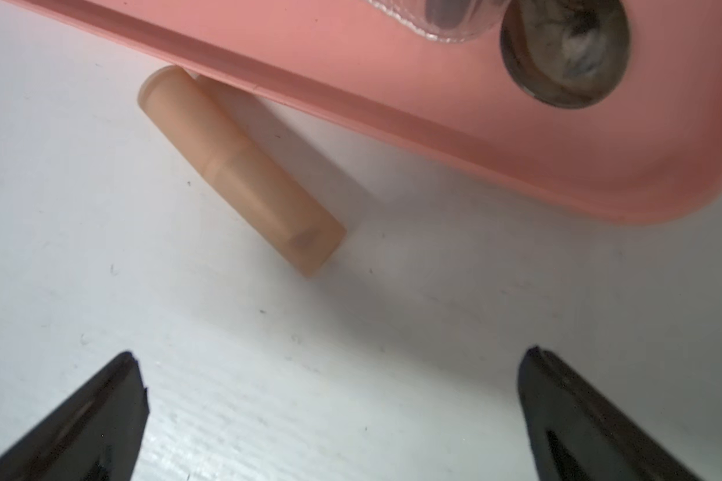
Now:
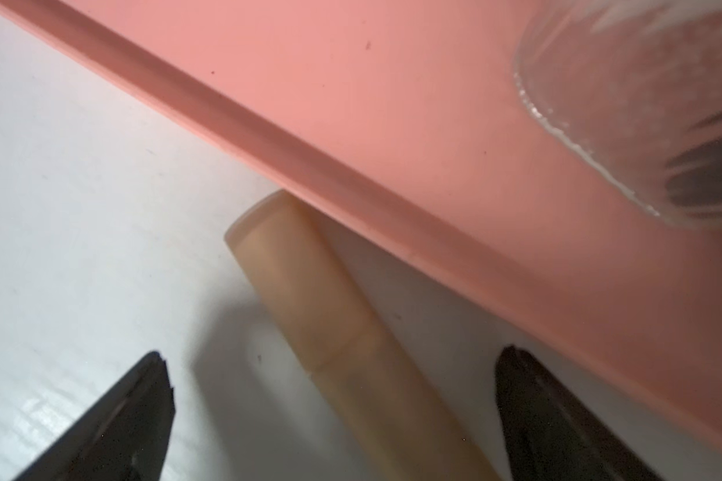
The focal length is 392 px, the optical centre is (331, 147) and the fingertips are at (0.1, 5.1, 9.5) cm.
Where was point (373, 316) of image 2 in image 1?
[244, 135]
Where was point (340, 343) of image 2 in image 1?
[217, 150]
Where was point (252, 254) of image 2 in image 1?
[157, 108]
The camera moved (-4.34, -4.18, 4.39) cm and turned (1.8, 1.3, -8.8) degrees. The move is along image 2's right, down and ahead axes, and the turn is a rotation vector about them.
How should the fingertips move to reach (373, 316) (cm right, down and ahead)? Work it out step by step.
Match in image 1: (244, 135)
Lens distortion: small
Without the rotation = (244, 135) rotated by (-1.8, -1.3, 8.8) degrees = (237, 133)
Disparity in y = 133 - 316 = -183 px
Pixels from centre = 133 - 147 = -14 px
Depth = (focal length × move down - pixels from centre × move ahead) / disparity = (392 × (-4.18) - (-14) × 4.39) / (-183) = (-1638.56 - (-61.46)) / (-183) = -1577.1 / (-183) = 8.6 cm
Right of the camera ≈ 0.9 cm
Down from the camera ≈ 3.5 cm
From the fingertips = (right, down, depth) - fingertips = (0.9, 3.5, 8.6) - (0.1, 5.1, 9.5) = (0.8, -1.6, -0.9) cm
Is that point where the fingertips would close? no
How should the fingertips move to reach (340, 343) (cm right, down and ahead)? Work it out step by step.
Match in image 1: (217, 150)
Lens distortion: small
Without the rotation = (217, 150) rotated by (-1.8, -1.3, 8.8) degrees = (207, 144)
Disparity in y = 144 - 343 = -199 px
Pixels from centre = 144 - 147 = -3 px
Depth = (focal length × move down - pixels from centre × move ahead) / disparity = (392 × (-4.18) - (-3) × 4.39) / (-199) = (-1638.56 - (-13.17)) / (-199) = -1625.39 / (-199) = 8.2 cm
Right of the camera ≈ 0.2 cm
Down from the camera ≈ 3.8 cm
From the fingertips = (right, down, depth) - fingertips = (0.2, 3.8, 8.2) - (0.1, 5.1, 9.5) = (0.1, -1.3, -1.3) cm
Is that point where the fingertips would close? maybe
